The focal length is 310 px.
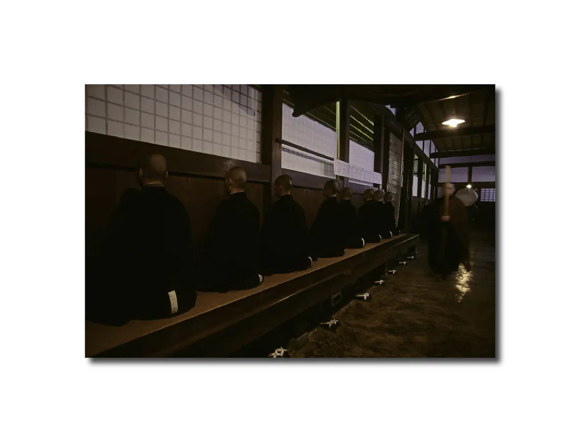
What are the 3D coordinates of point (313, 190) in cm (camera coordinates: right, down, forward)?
(30, -39, 390)

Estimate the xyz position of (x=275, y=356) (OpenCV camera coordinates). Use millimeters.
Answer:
(-102, 981, 2227)

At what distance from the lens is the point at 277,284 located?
238 cm

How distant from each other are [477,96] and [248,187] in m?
1.99

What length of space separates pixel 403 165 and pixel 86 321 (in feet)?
9.98

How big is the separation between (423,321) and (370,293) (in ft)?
3.90

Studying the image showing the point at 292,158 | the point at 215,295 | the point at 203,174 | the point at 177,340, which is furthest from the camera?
the point at 292,158

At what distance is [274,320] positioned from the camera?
220cm

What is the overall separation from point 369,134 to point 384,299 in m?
2.69

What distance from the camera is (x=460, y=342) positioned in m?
2.06

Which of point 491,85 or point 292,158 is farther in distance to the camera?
point 292,158

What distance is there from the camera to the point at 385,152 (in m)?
4.39

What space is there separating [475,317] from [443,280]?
338 mm

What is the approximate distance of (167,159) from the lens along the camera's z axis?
7.27ft

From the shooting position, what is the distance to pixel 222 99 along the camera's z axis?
8.93 ft

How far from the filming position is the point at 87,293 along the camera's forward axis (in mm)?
1799

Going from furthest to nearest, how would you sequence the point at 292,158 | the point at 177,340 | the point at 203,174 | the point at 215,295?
the point at 292,158 → the point at 203,174 → the point at 215,295 → the point at 177,340

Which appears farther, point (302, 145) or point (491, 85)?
point (302, 145)

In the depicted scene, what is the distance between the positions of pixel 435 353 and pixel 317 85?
206 cm

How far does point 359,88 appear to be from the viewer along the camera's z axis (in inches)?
87.5

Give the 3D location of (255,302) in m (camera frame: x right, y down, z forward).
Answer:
(-0.24, 0.56, 2.11)

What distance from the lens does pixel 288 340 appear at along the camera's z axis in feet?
8.22

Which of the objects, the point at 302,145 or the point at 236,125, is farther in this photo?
the point at 302,145
